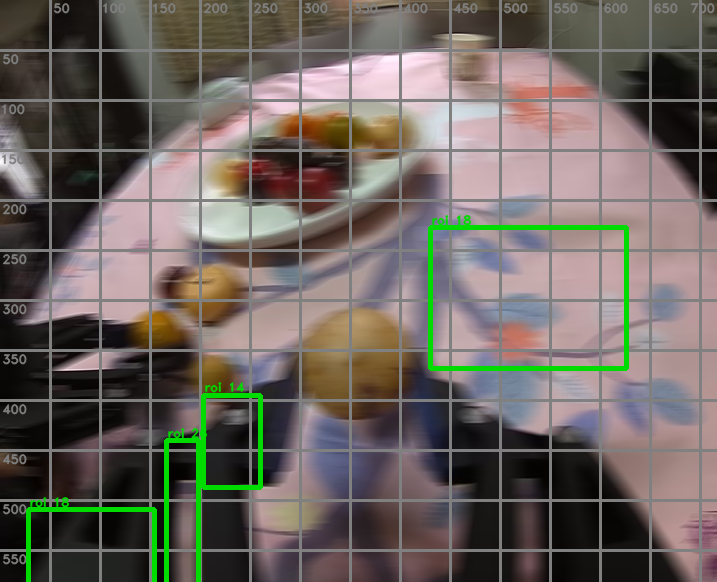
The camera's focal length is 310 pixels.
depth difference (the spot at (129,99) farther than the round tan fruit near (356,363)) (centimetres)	101
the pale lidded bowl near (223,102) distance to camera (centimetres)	52
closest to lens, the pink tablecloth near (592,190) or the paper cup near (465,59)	pink tablecloth
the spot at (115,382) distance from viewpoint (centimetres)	13
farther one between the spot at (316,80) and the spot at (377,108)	spot at (316,80)
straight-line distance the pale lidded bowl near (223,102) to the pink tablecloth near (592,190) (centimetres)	65
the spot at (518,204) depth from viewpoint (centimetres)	20
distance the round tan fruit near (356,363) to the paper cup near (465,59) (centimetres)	47
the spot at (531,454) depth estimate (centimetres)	6
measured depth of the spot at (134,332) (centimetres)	18
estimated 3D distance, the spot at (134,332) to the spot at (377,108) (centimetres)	33
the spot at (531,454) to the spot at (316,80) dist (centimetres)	71
